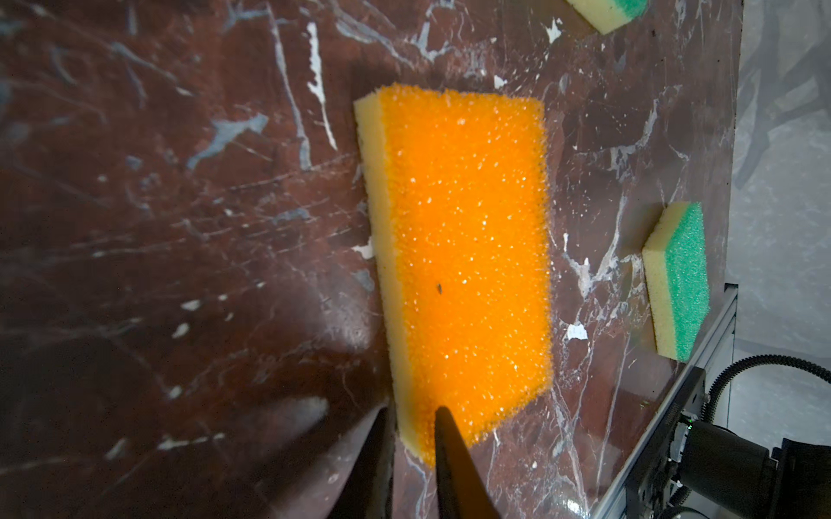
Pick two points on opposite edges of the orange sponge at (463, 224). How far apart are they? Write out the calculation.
True size ≈ 11.3 cm
Endpoints: (446, 90), (491, 430)
Apparent size = √((491 - 446)² + (430 - 90)²) = 343 px
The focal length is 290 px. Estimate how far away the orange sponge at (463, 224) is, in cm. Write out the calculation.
Distance = focal length × true size / apparent size = 290 × 11.3 / 343 = 9.6 cm
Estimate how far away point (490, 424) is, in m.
0.110
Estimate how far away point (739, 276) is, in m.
0.466
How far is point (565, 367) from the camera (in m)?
0.180
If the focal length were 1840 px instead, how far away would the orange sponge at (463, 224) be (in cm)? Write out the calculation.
Distance = focal length × true size / apparent size = 1840 × 11.3 / 343 = 60.6 cm
